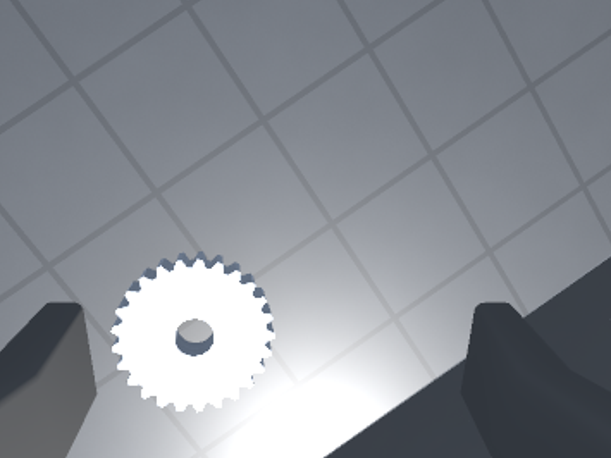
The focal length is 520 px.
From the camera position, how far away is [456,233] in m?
0.205

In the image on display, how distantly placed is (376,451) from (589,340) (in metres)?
0.295

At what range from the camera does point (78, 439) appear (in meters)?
0.195

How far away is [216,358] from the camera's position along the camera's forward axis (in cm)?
18.5

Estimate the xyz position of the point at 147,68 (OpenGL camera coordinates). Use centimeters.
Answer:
(-5.5, 5.6, -17.5)

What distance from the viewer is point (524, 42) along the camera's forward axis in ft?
0.639

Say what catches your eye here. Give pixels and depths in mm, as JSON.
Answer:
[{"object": "gear", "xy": [179, 357], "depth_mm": 183}]

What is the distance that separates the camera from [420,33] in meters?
0.188

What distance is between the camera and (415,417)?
26.90 inches

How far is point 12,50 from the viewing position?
0.550ft

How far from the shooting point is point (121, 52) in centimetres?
17.3

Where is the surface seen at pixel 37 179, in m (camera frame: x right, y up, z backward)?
(-0.093, 0.017, -0.176)
